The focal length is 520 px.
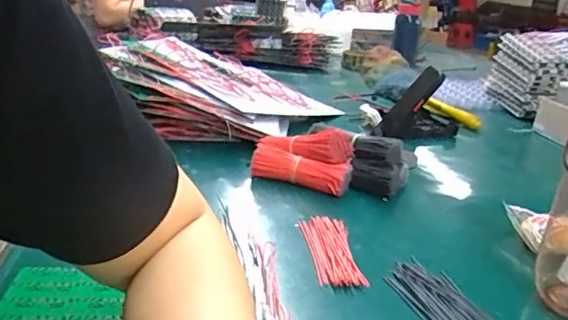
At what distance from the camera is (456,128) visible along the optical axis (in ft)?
2.924

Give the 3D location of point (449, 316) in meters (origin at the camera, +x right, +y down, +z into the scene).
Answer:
(0.131, 0.123, 0.403)

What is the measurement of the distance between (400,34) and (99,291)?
133.2cm

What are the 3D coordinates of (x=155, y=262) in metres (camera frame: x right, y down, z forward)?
(-0.071, 0.056, 0.288)

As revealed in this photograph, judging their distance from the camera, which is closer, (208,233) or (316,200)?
(208,233)

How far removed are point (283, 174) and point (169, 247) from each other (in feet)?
1.121

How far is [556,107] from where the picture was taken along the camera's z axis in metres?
0.908

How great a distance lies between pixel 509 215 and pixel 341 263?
8.80 inches

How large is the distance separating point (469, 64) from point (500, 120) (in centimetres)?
66.2

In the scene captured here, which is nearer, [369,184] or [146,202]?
[146,202]

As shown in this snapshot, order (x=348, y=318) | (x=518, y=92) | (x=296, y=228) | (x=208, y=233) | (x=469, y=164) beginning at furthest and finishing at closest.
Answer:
1. (x=518, y=92)
2. (x=469, y=164)
3. (x=296, y=228)
4. (x=348, y=318)
5. (x=208, y=233)

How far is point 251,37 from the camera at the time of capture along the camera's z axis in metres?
1.310

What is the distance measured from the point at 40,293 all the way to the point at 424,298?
0.296 m

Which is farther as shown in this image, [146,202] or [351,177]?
[351,177]

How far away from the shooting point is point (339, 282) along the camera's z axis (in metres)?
0.440

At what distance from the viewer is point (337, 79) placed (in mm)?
1395

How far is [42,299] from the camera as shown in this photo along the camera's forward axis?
0.375m

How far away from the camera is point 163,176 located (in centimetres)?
29.6

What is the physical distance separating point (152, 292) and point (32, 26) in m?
0.143

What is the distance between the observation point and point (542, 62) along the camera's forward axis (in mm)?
1009

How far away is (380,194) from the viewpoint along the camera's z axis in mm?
616

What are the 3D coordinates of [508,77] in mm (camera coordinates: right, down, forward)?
(488, -179, 1106)

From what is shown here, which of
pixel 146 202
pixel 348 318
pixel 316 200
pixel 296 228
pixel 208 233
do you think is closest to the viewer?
pixel 146 202
